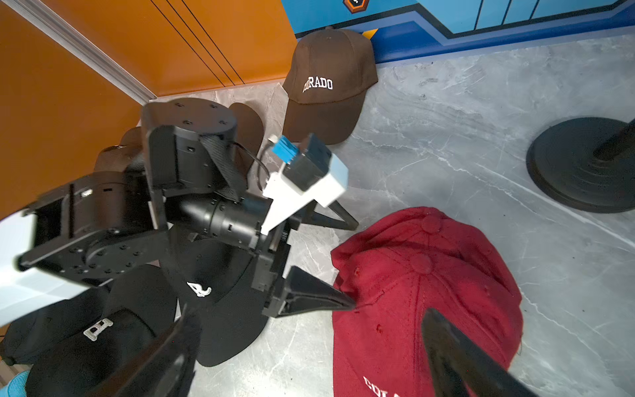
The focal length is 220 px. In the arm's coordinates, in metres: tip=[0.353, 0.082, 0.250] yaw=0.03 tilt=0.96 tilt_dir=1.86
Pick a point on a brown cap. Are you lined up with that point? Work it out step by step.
Brown cap: pixel (331, 75)
Spot straight below the gripper: (374, 313)
Gap right in the image ≈ -0.023 m
Gap up in the image ≈ 0.351 m
Image right, in the arm's axes = (cos(yaw), sin(yaw)) = (cos(0.03), sin(0.03)) = (1.000, 0.030)
Image up, in the arm's axes = (-sin(yaw), cos(yaw)) = (-0.030, 1.000)
Move = gap right × image right + gap up × image up = -0.023 × (1.000, 0.030) + 0.351 × (-0.030, 1.000) = (-0.034, 0.350) m
New position = tip + move = (0.353, 0.082) + (-0.034, 0.350) = (0.319, 0.432) m
Length of the move = √((-0.034)² + 0.350²) = 0.352 m
Lined up (within 0.02 m)? 0.352 ≥ 0.02, so no
